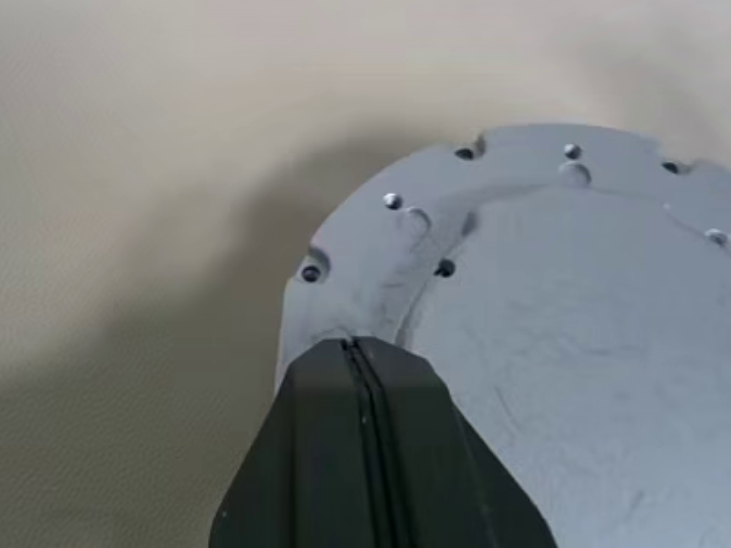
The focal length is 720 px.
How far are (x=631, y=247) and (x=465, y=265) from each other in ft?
0.09

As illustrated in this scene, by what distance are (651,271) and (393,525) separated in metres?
0.07

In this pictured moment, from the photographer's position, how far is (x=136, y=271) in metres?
0.13

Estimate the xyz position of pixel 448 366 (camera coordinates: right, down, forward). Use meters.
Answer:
(0.011, 0.012, 0.099)

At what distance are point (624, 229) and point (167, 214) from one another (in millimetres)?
82

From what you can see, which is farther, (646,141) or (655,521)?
(646,141)

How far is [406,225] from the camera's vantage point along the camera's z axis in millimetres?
113

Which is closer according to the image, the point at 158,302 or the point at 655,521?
the point at 655,521

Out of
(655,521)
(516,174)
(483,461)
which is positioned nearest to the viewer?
(483,461)

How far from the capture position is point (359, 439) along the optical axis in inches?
2.64

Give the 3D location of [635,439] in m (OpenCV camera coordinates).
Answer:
(0.035, 0.022, 0.098)

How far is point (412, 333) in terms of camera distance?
10.2cm

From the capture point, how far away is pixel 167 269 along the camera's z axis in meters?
0.14

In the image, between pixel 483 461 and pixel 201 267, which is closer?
pixel 483 461

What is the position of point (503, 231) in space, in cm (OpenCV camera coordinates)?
(2.0, -0.6, 11.1)

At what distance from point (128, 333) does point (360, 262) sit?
0.05m

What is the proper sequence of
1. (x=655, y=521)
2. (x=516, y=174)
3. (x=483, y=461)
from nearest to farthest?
(x=483, y=461) → (x=655, y=521) → (x=516, y=174)

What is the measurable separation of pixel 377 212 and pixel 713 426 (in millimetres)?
55

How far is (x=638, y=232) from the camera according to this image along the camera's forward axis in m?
0.12

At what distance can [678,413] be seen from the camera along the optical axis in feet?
0.33

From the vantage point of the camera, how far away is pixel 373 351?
0.279ft

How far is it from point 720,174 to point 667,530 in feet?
0.21

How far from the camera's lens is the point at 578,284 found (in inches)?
4.29
